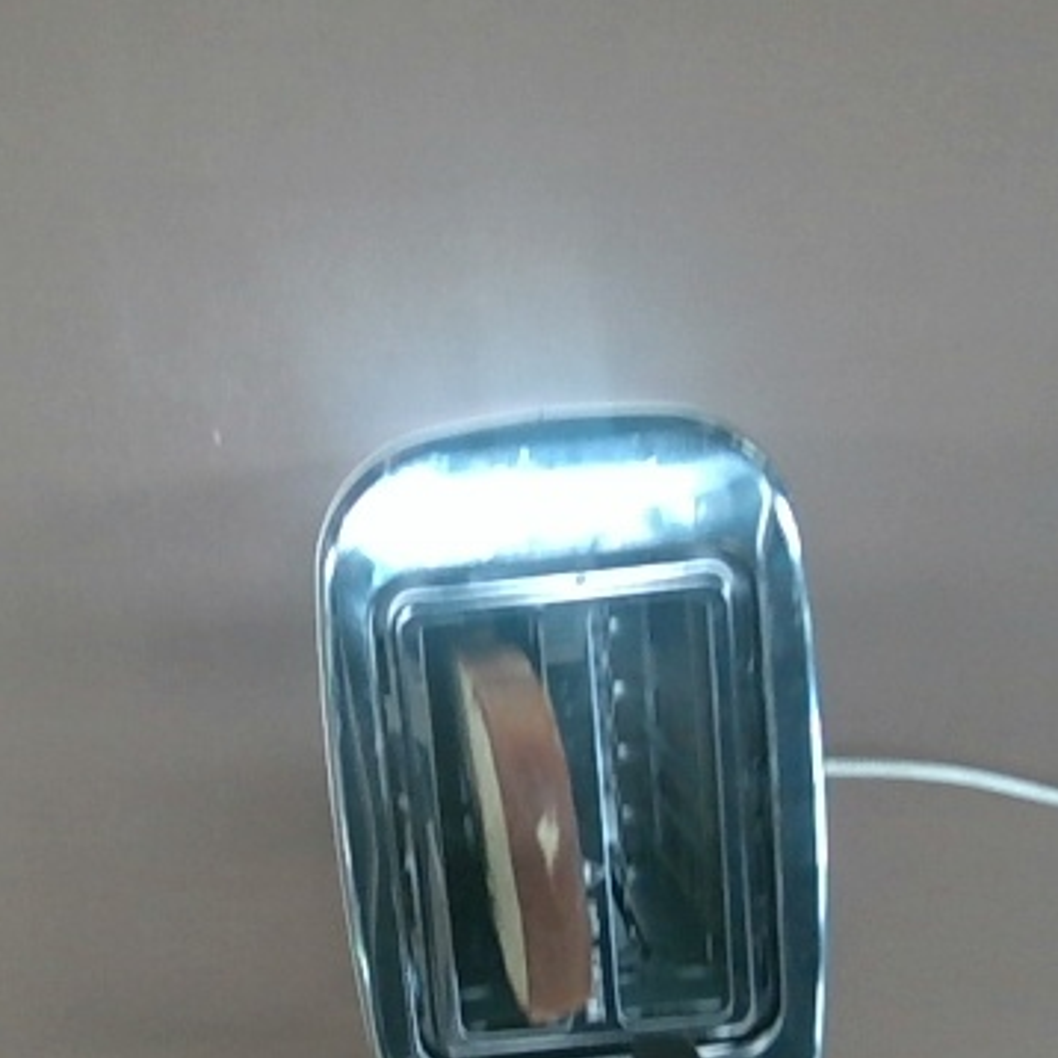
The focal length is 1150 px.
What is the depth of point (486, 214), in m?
0.515
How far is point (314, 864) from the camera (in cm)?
55.9
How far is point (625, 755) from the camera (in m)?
0.427
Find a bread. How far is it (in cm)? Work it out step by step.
Location: (515, 758)
Edge pixels: (497, 646), (559, 1016)
Size in the image = sqrt((559 - 497)^2 + (1016 - 646)^2) = 375 px
Physical size: about 10.9 cm
Depth = focal length * physical size / size in the image = 1150 * 10.9 / 375 = 33.4 cm
